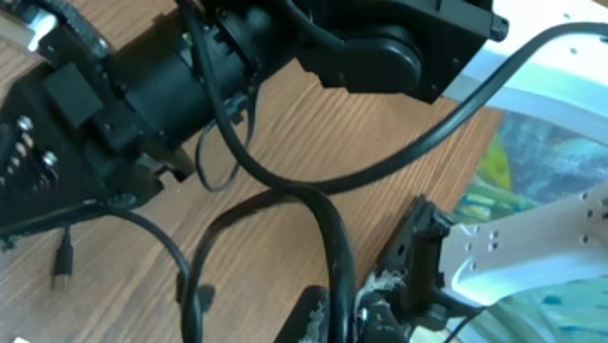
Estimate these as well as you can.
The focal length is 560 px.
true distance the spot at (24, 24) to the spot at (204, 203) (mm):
355
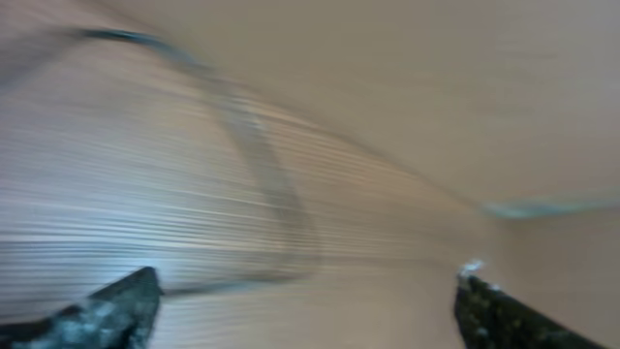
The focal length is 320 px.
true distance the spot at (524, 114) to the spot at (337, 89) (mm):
269
